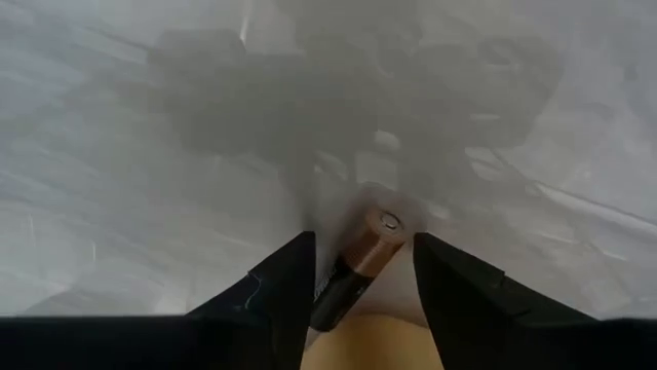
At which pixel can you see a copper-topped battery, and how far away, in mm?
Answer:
(x=352, y=269), 104 mm
